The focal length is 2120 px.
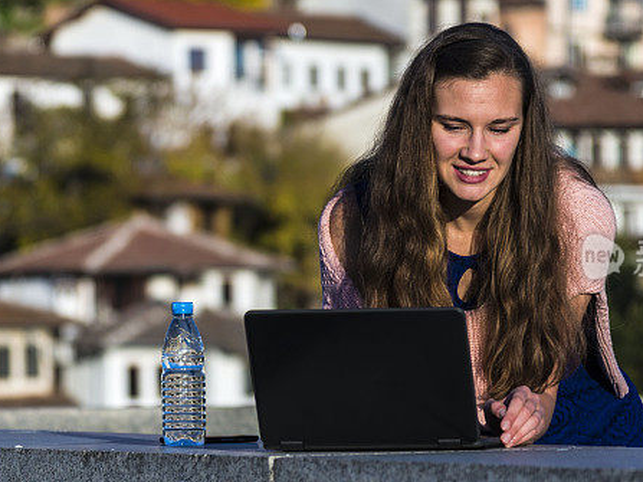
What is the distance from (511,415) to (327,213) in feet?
2.86

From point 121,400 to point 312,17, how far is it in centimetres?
2314

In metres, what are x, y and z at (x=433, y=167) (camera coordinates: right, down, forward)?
(0.26, -0.17, 4.87)

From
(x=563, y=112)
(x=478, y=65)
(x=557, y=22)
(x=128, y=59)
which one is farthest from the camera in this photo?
(x=128, y=59)

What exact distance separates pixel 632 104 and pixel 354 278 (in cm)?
4336

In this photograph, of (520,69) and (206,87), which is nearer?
(520,69)

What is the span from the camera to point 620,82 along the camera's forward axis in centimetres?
5142

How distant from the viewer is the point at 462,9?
69.0 metres

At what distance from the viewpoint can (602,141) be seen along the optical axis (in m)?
48.6

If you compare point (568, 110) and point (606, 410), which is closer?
point (606, 410)

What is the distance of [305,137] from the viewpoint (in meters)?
66.0

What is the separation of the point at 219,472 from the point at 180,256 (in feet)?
178

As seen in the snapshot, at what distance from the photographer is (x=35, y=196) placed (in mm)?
62775

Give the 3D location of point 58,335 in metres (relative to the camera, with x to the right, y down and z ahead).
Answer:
(-7.22, 2.61, 58.31)

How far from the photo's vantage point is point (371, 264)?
484cm

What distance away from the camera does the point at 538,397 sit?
4598 millimetres

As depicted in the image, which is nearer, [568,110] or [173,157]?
[568,110]

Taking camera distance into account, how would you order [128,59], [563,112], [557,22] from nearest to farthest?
[563,112]
[557,22]
[128,59]

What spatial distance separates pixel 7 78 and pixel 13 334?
50.8ft

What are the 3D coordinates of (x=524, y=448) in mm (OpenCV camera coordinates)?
(410, 419, 4293)

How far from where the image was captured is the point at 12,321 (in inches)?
2202

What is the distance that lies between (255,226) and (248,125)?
4.92 meters

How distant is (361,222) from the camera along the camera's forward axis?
16.5 feet
